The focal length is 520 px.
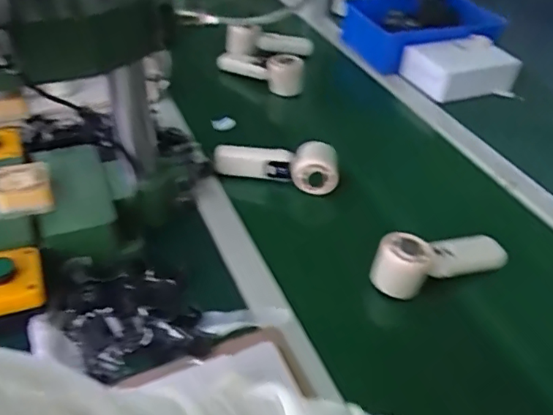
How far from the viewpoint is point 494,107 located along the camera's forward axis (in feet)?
3.148

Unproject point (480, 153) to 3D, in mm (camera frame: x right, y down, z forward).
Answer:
(334, -88, 837)

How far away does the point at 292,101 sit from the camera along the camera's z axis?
3.434 feet

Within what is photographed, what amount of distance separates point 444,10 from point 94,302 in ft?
3.053

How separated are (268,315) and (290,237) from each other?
25.5 centimetres

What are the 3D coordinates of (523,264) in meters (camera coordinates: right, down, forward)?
(0.306, 0.071, 0.634)

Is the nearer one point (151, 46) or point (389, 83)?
point (151, 46)

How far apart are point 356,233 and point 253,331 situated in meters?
0.305

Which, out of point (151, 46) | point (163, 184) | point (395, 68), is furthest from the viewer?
point (395, 68)

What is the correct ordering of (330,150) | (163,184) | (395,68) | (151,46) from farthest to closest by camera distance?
(395,68), (330,150), (163,184), (151,46)

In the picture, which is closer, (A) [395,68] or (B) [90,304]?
(B) [90,304]

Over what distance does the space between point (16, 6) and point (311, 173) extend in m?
0.392

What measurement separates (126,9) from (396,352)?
17.53 inches

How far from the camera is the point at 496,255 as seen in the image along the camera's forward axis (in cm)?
62.2

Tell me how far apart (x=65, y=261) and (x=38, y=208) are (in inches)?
2.60

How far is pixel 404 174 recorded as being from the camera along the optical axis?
2.745 ft

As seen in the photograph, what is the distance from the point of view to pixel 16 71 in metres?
0.432

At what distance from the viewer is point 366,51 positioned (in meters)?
1.027

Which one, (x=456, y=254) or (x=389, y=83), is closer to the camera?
(x=456, y=254)

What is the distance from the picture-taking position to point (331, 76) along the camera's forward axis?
105.9 centimetres

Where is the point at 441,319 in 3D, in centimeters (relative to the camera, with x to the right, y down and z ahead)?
(18.4, 12.5, 57.2)

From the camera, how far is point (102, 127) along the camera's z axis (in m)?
0.666

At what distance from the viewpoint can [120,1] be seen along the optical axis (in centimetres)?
46.8
